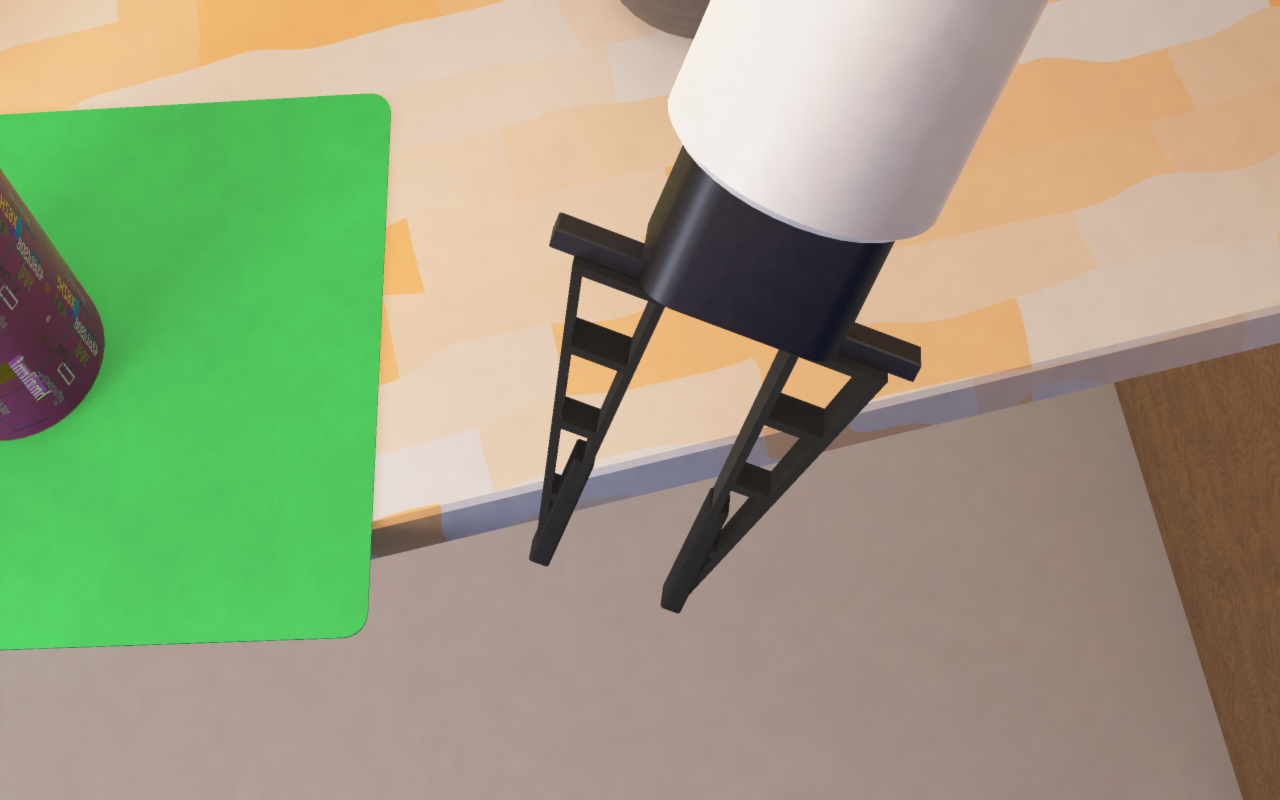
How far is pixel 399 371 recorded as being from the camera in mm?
938

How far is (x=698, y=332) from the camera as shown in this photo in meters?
0.93

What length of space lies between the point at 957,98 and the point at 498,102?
357 mm

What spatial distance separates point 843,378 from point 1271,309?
14.4 centimetres

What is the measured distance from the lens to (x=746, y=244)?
67.6 centimetres

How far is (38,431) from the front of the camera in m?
0.94

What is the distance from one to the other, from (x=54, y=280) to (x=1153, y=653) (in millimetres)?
1059

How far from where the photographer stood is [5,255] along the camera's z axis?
33.80 inches

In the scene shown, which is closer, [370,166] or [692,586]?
[692,586]

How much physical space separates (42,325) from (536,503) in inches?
6.84

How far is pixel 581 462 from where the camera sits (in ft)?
2.42

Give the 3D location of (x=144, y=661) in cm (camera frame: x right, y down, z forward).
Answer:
(-33.9, 17.9, 187.5)

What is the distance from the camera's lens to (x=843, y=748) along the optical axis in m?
1.79

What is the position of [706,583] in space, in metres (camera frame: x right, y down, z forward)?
(0.045, 0.124, 1.850)

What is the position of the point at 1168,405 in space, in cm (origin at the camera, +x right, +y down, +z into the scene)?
(32.3, 0.3, 167.2)

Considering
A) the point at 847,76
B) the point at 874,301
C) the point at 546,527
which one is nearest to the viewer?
the point at 847,76

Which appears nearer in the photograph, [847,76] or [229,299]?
[847,76]

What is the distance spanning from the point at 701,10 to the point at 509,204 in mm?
95

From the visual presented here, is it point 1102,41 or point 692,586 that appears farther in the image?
point 1102,41

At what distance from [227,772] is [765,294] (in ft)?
4.02

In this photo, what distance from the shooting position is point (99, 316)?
95.3 cm

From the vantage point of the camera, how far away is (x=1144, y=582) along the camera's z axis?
5.950ft

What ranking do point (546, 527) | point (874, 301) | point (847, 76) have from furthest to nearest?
point (874, 301)
point (546, 527)
point (847, 76)
